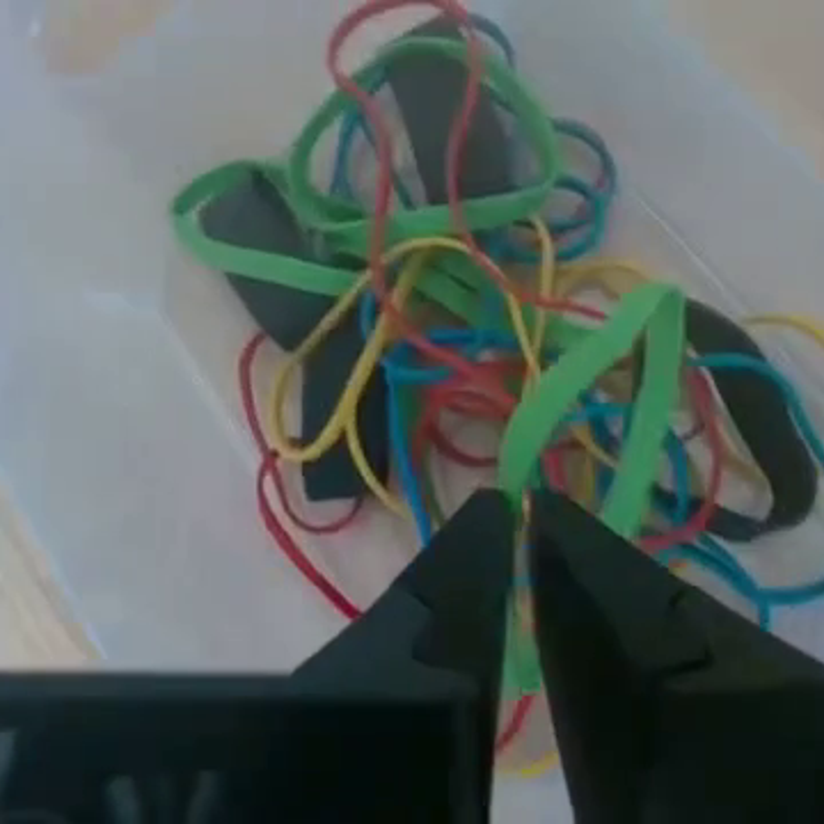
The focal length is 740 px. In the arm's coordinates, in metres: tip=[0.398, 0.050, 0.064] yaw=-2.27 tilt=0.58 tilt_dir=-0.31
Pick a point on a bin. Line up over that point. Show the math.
Bin: at (14, 344)
Going straight down, the gripper lands at: (568, 540)
Offset right in the picture ≈ -0.159 m
Offset up in the picture ≈ 0.056 m
Picture right, in the arm's axes = (cos(yaw), sin(yaw)) = (cos(-2.27), sin(-2.27)) = (-0.644, -0.765)
Picture up, in the arm's axes = (-sin(yaw), cos(yaw)) = (0.765, -0.644)
Move = offset right × picture right + offset up × picture up = -0.159 × (-0.644, -0.765) + 0.056 × (0.765, -0.644) = (0.145, 0.086) m
Target = tip + move = (0.398, 0.050) + (0.145, 0.086) = (0.543, 0.136) m
Distance to move = √(0.145² + 0.086²) = 0.169 m
Lined up before moving (within 0.02 m)? 0.169 ≥ 0.02, so no
